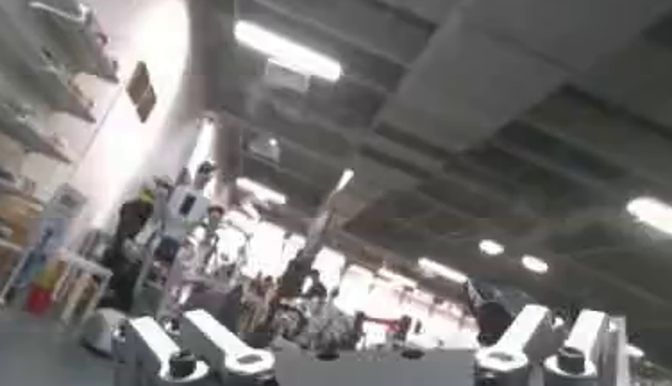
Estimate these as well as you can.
Q1. Tell me if the surface at (401, 20) is nearer to the camera than 7.3 m. Format: JSON
A1. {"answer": true}

Q2. Which lies at a shorter distance from the camera: the surface at (20, 236) or the surface at (426, 206)? Format: JSON
A2. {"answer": "surface at (20, 236)"}

Q3. Give me the depth of the surface at (20, 117). (in m) Format: JSON
A3. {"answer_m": 3.17}

